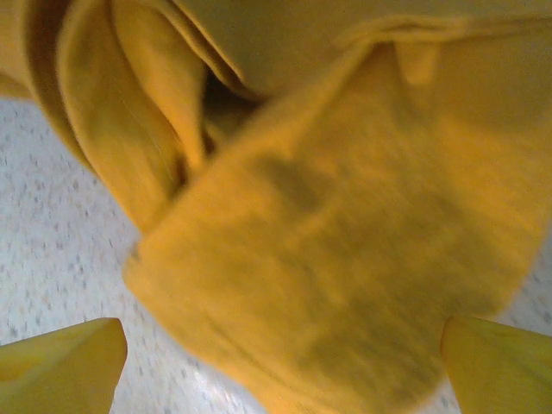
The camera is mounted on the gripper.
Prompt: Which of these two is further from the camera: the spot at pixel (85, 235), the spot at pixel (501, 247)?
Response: spot at pixel (85, 235)

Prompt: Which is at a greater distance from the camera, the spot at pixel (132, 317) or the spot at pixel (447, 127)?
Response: spot at pixel (132, 317)

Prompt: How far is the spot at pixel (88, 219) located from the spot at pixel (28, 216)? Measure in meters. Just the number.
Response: 0.047

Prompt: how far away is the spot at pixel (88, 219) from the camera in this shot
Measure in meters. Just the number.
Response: 0.198

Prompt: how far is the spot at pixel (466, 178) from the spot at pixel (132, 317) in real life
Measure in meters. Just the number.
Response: 0.171

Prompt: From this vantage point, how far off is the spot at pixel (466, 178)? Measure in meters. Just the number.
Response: 0.121

